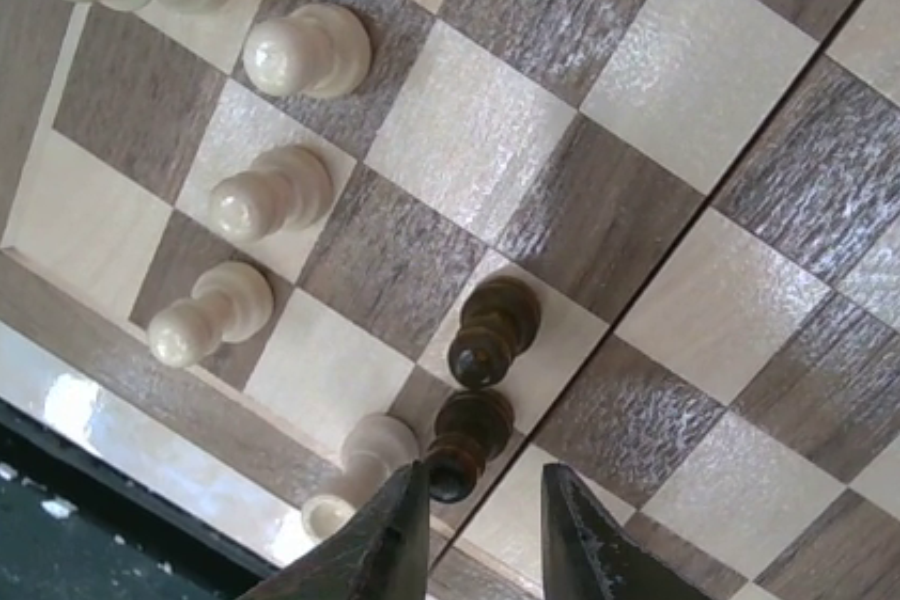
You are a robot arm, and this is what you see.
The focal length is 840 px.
To centre the checkered wooden board at 770,107, which direction would be counterproductive to pan, right or left? left
If this photo were printed mirror-reversed across a two-page spread, which page would the checkered wooden board at 770,107 be on, left or right? left
